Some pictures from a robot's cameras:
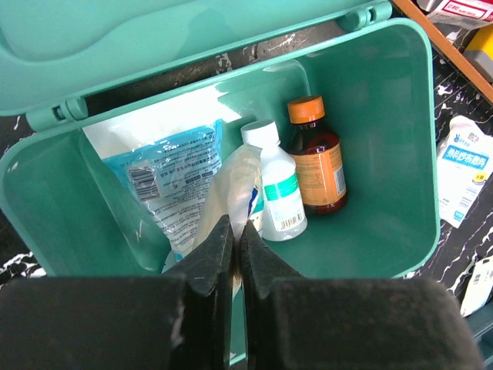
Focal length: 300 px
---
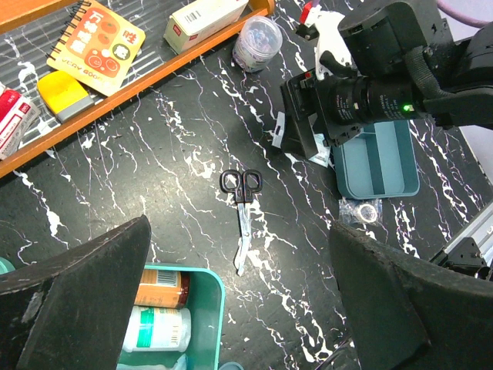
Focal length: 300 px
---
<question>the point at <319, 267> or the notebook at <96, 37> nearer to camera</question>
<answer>notebook at <96, 37></answer>
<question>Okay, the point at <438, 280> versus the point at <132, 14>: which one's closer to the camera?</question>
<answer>point at <438, 280></answer>
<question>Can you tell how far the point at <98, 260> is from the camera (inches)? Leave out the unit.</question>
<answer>3.8</answer>
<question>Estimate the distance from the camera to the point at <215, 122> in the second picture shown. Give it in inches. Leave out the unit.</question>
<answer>16.9</answer>
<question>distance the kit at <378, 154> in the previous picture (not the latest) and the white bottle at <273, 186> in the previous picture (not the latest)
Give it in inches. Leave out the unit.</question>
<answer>3.2</answer>
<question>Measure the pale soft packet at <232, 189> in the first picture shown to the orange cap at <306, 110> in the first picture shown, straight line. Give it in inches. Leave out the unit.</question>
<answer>5.0</answer>
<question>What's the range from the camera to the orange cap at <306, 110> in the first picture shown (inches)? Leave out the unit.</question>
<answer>9.5</answer>
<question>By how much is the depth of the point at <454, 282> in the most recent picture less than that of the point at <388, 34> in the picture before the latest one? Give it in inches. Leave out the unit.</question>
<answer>3.5</answer>
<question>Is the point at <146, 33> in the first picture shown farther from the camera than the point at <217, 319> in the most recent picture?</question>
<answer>no</answer>
